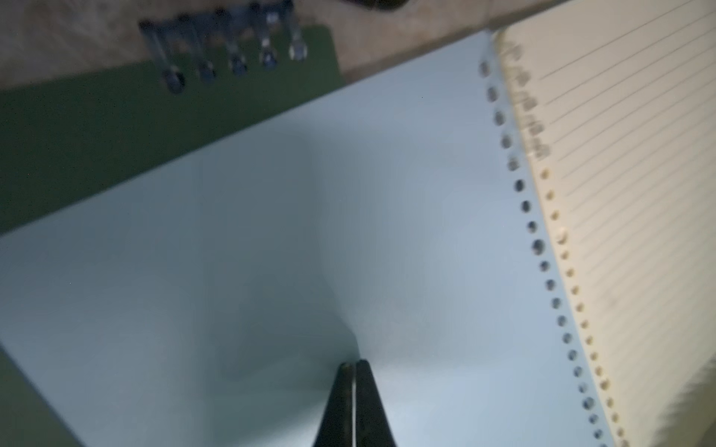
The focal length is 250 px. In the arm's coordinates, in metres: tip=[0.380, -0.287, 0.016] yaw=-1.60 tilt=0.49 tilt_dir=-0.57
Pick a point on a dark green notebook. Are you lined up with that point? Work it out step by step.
Dark green notebook: pixel (88, 129)
Spot straight below the gripper: (353, 367)
Error right in the image ≈ -0.077 m
Error up in the image ≈ 0.078 m
Image right, in the arm's axes = (cos(yaw), sin(yaw)) = (cos(-1.60), sin(-1.60)) = (-0.029, -1.000)
Image up, in the arm's axes = (-sin(yaw), cos(yaw)) = (1.000, -0.029)
Move = error right × image right + error up × image up = -0.077 × (-0.029, -1.000) + 0.078 × (1.000, -0.029) = (0.080, 0.075) m
New position = tip + move = (0.380, -0.287) + (0.080, 0.075) = (0.460, -0.212) m
Distance to move = √(0.080² + 0.075²) = 0.110 m
Lined up (within 0.02 m)? 0.110 ≥ 0.02, so no
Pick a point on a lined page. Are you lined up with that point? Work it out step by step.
Lined page: pixel (610, 66)
Spot straight below the gripper: (353, 367)
Error right in the image ≈ 0.125 m
Error up in the image ≈ 0.120 m
Image right, in the arm's axes = (cos(yaw), sin(yaw)) = (cos(-1.60), sin(-1.60)) = (-0.029, -1.000)
Image up, in the arm's axes = (-sin(yaw), cos(yaw)) = (1.000, -0.029)
Move = error right × image right + error up × image up = 0.125 × (-0.029, -1.000) + 0.120 × (1.000, -0.029) = (0.116, -0.128) m
New position = tip + move = (0.380, -0.287) + (0.116, -0.128) = (0.496, -0.415) m
Distance to move = √(0.116² + (-0.128)²) = 0.173 m
Lined up (within 0.02 m)? 0.173 ≥ 0.02, so no
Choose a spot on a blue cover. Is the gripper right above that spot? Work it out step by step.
Blue cover: pixel (329, 239)
Spot straight below the gripper: (353, 367)
Error right in the image ≈ -0.009 m
Error up in the image ≈ 0.047 m
Image right, in the arm's axes = (cos(yaw), sin(yaw)) = (cos(-1.60), sin(-1.60)) = (-0.029, -1.000)
Image up, in the arm's axes = (-sin(yaw), cos(yaw)) = (1.000, -0.029)
Move = error right × image right + error up × image up = -0.009 × (-0.029, -1.000) + 0.047 × (1.000, -0.029) = (0.047, 0.008) m
New position = tip + move = (0.380, -0.287) + (0.047, 0.008) = (0.427, -0.279) m
Distance to move = √(0.047² + 0.008²) = 0.048 m
Lined up (within 0.02 m)? 0.048 ≥ 0.02, so no
